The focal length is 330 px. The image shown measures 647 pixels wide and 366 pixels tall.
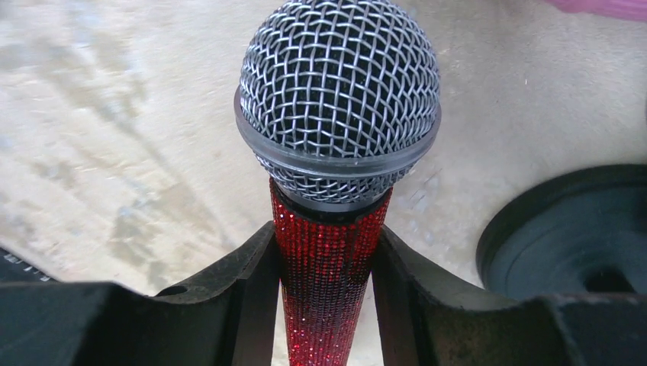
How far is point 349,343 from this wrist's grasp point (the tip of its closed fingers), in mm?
53

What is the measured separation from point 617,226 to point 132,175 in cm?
25.2

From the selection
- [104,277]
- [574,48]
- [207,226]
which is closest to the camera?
[574,48]

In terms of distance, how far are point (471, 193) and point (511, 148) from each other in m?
0.029

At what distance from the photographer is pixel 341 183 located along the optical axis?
79mm

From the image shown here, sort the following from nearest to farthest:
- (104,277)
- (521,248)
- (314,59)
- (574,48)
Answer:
(314,59), (574,48), (521,248), (104,277)

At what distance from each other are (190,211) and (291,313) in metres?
0.101

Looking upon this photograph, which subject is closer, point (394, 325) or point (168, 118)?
point (394, 325)

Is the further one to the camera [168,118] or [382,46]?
[168,118]

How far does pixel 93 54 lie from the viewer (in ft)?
0.504

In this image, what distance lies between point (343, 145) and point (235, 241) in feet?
0.526

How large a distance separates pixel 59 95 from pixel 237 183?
0.328ft

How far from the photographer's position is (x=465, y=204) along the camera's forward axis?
0.172 m

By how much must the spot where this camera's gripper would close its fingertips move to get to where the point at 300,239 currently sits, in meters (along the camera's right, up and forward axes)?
(-0.007, 0.010, -0.046)

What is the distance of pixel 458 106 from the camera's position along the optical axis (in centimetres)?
14.4

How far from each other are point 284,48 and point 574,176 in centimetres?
15.0

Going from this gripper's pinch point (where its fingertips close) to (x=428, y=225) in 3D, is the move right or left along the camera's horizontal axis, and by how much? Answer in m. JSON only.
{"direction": "right", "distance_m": 0.056}

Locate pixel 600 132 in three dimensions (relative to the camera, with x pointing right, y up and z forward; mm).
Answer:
(117, 24, 141)

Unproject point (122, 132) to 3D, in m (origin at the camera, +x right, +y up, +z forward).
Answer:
(-0.111, 0.030, 0.177)

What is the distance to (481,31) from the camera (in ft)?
0.414

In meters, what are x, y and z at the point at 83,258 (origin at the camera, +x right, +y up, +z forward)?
(-0.186, -0.053, 0.247)

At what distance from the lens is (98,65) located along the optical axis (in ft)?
0.513

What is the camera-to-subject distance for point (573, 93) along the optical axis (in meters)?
0.134

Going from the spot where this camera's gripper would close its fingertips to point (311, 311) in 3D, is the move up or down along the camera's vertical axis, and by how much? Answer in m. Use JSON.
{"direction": "down", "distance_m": 0.023}

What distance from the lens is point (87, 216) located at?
219 mm

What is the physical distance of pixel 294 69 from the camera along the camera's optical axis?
0.069 metres

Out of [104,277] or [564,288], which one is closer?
[564,288]
